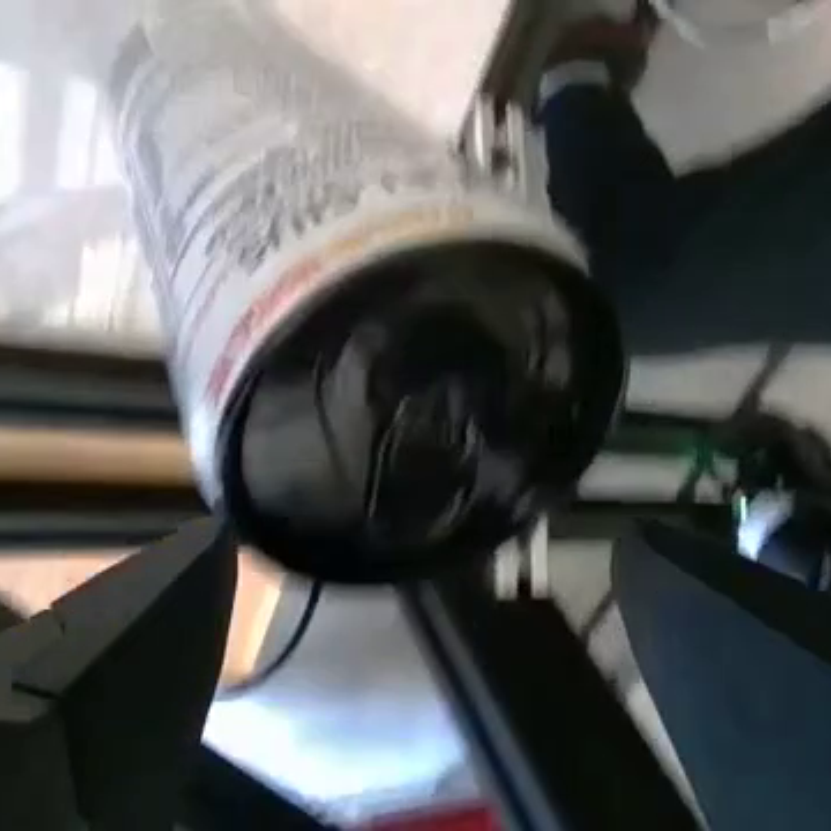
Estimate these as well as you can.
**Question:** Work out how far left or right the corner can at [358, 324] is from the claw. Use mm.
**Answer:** 11 millimetres to the left

